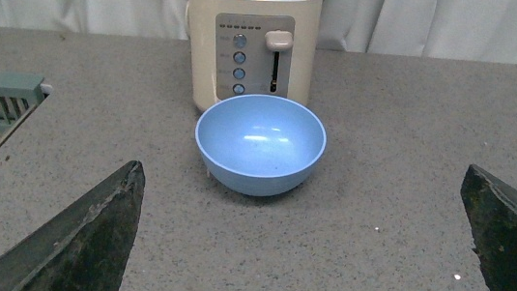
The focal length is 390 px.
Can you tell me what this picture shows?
A light blue bowl sits on a grey counter in front of a beige appliance with a lever and round buttons, with dark gripper fingers at both sides of the view.
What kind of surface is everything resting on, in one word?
Countertop
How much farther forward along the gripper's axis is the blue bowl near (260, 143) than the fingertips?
Roughly 0.299m.
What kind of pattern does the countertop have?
Fine grey speckles
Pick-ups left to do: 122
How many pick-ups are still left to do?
There are 122 pick-ups left to do.
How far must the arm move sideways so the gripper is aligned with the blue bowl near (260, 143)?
Left 0.014m.
